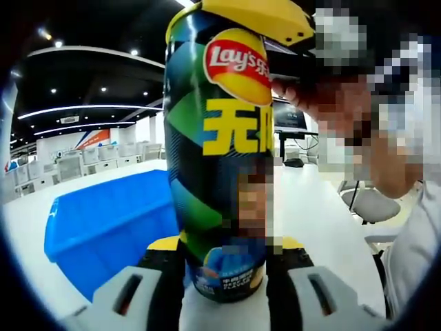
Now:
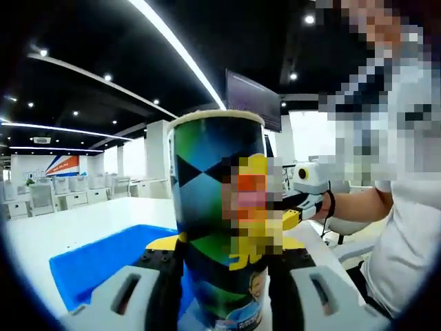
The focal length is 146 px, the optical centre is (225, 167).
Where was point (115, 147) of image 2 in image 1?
[147, 118]
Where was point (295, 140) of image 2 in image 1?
hidden
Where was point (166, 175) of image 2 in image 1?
hidden
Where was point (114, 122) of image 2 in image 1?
[145, 93]
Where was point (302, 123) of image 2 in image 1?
hidden
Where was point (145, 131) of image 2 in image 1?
hidden
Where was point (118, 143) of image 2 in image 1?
[151, 114]
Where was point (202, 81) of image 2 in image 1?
hidden
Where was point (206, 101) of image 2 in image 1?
hidden
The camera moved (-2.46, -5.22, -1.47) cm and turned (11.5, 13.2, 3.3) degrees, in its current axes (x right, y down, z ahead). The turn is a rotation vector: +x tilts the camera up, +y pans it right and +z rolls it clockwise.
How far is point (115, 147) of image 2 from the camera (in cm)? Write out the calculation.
In image 1: (147, 118)
Lens distortion: too large to triangulate
Estimated depth ≈ 494.5 cm
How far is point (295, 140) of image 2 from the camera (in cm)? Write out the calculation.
In image 1: hidden, so can't triangulate
Estimated depth ≈ 384.3 cm
